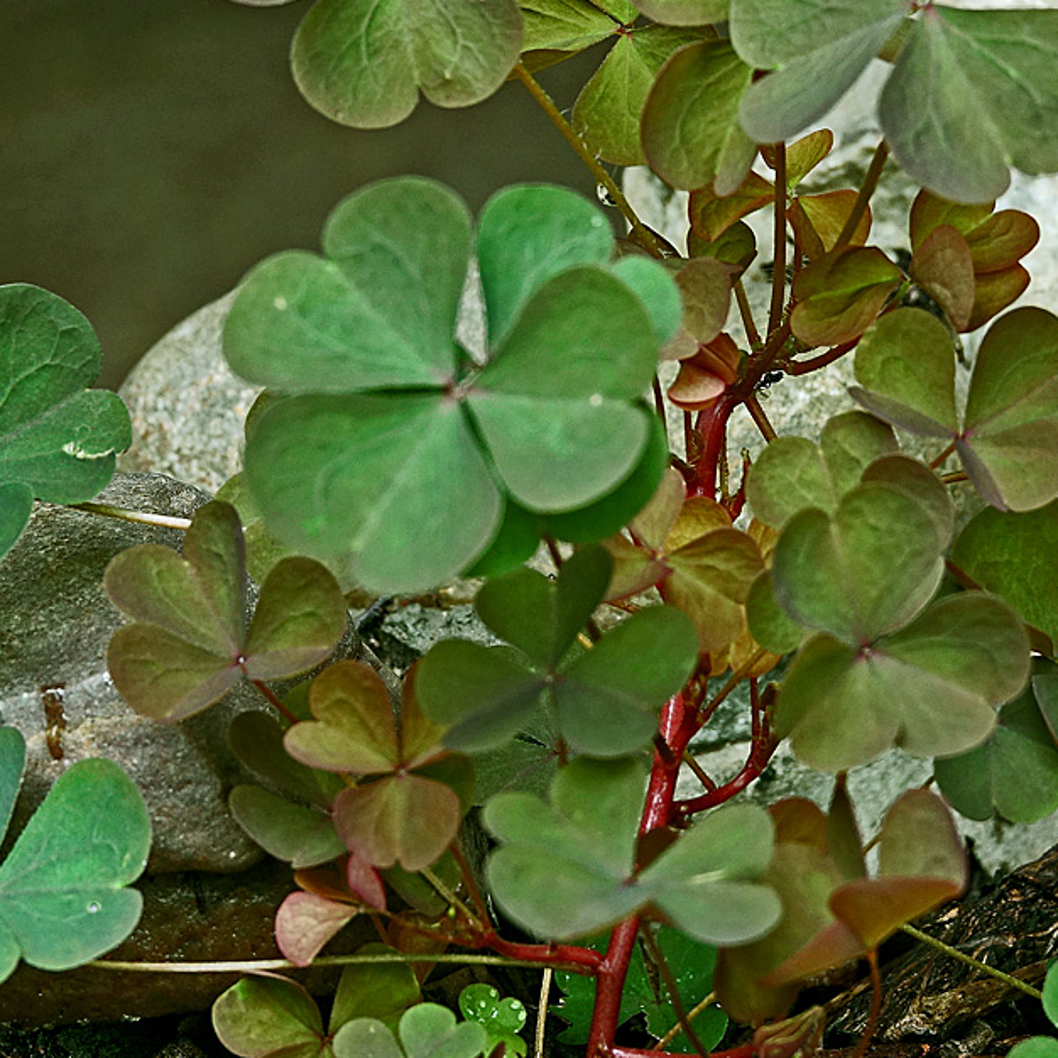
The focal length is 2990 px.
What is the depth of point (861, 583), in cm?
15.4
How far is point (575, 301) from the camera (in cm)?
14.5
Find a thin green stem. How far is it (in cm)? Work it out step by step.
Pixel: (330, 962)
Edge pixels: (83, 967), (590, 970)
Span in pixels = sqrt((590 - 83)^2 + (970 - 967)^2) = 507 px
Physical span: about 2.8 cm
Distance = focal length * physical span / span in pixels = 2990 * 2.8 / 507 = 16.5 cm
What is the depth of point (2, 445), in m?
0.173
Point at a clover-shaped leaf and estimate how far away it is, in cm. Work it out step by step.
Pixel: (431, 408)
Edge pixels: (245, 470), (665, 271)
Span in pixels = sqrt((665 - 245)^2 + (470 - 271)^2) = 465 px
Physical span: about 2.3 cm
Distance = focal length * physical span / span in pixels = 2990 * 2.3 / 465 = 14.8 cm
